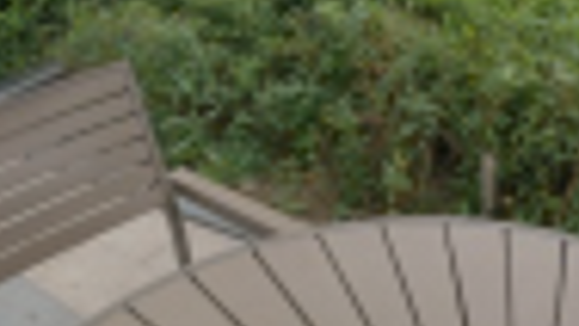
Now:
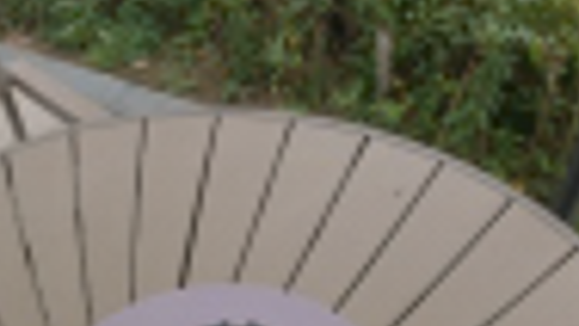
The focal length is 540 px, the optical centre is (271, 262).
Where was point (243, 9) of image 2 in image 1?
[353, 132]
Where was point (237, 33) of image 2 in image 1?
[348, 157]
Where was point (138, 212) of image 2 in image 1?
[409, 302]
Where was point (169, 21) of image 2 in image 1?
[275, 144]
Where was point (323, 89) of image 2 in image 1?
[431, 210]
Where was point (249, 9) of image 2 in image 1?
[359, 133]
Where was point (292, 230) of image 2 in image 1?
[539, 314]
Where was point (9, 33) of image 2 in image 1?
hidden
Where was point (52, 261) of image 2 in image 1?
out of view
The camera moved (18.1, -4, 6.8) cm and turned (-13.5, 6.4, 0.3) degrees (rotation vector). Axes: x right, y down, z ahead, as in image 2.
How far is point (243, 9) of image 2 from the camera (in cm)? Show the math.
Same point in image 1: (353, 132)
Lens distortion: too large to triangulate
Estimated depth ≈ 170.0 cm
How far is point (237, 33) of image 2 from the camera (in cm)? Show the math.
Same point in image 1: (348, 157)
Lens distortion: too large to triangulate
Estimated depth ≈ 179.9 cm
